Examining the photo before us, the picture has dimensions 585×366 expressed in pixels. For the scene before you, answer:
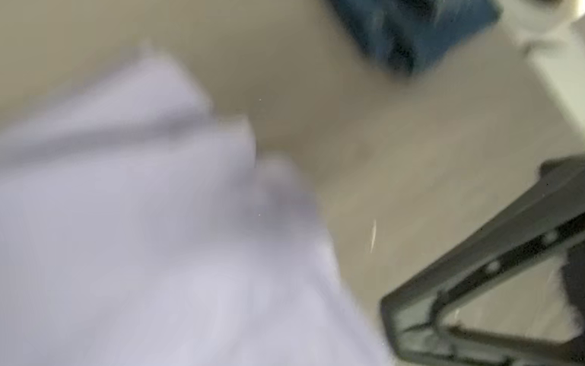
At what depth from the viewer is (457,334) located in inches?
6.25

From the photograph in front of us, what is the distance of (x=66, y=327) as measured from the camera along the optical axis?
20.4cm

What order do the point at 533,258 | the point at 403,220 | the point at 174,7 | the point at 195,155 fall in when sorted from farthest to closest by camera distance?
the point at 403,220 > the point at 174,7 > the point at 195,155 > the point at 533,258

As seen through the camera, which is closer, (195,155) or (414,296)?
(414,296)

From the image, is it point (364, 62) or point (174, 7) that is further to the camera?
point (364, 62)

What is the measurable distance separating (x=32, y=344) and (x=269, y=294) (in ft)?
0.393

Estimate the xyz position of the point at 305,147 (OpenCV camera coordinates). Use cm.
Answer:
(0.5, -2.2, 34.4)

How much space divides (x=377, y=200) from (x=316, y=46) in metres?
0.117

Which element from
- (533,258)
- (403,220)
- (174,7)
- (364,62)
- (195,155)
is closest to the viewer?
(533,258)

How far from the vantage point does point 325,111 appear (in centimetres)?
36.9

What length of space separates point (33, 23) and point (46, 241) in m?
0.125

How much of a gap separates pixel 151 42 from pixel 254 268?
147 millimetres

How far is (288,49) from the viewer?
37.5 centimetres

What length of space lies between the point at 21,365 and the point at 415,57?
0.342 metres

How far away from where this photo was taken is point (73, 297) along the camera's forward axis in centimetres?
21.1

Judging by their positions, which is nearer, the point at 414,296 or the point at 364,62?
the point at 414,296

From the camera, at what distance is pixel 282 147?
332mm

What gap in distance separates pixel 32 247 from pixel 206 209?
3.59 inches

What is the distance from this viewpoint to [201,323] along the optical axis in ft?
0.782

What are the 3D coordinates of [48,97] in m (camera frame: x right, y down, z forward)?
(-0.129, -0.043, 0.251)

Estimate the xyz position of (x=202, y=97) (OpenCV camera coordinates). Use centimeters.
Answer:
(-5.7, -5.0, 31.3)

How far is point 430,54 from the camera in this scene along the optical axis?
43.4cm

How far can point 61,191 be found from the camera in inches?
8.97
